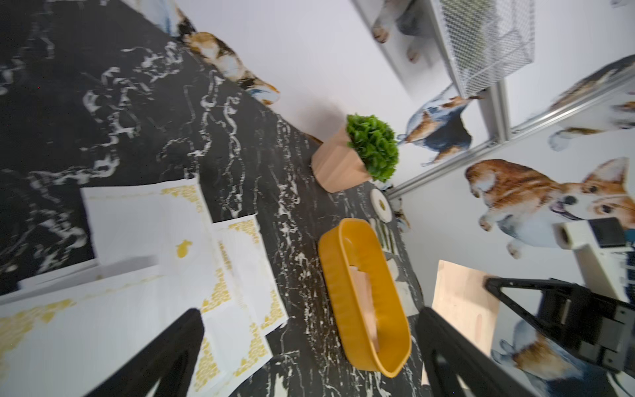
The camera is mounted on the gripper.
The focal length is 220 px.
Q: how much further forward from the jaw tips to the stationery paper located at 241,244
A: 17.2 centimetres.
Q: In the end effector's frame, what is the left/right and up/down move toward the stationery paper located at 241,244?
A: 9.1 centimetres to the left, then 10.1 centimetres down.
